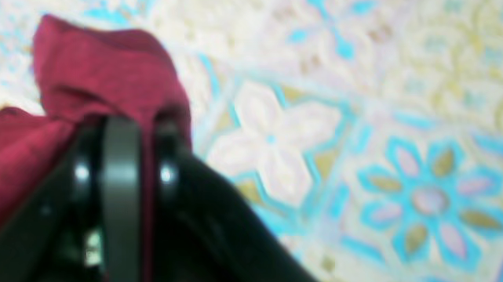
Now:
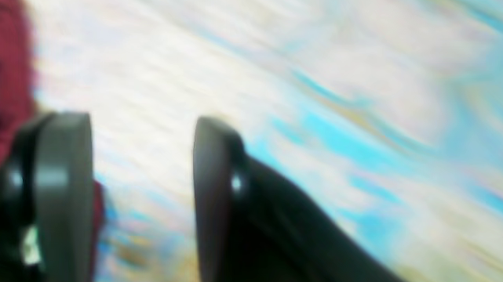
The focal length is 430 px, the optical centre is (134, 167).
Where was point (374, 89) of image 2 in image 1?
[265, 171]
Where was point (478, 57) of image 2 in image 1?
[340, 136]
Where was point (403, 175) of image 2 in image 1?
[299, 241]
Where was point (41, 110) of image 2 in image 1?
out of view
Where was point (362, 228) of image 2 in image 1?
out of view
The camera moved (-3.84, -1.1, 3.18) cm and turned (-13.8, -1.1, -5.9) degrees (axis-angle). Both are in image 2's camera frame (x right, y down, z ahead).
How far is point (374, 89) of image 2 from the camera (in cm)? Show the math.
Match in image 1: (265, 171)
Lens distortion: small
Without the rotation = (265, 171) rotated by (13.8, 1.1, 5.9) degrees = (282, 80)
Shift in x = 282 - 374 = -92 px
Pixels from centre = 282 - 134 = 148 px
Depth = (focal length × move right - pixels from centre × move ahead) / shift = (430 × (-3.84) - 148 × 3.18) / (-92) = (-1651.2 - 470.64) / (-92) = -2121.84 / (-92) = 23.1 cm
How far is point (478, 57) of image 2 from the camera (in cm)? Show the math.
Match in image 1: (340, 136)
Lens distortion: small
Without the rotation = (340, 136) rotated by (13.8, 1.1, 5.9) degrees = (367, 51)
Shift in x = 367 - 478 = -111 px
Pixels from centre = 367 - 134 = 233 px
Depth = (focal length × move right - pixels from centre × move ahead) / shift = (430 × (-3.84) - 233 × 3.18) / (-111) = (-1651.2 - 740.94) / (-111) = -2392.14 / (-111) = 21.6 cm
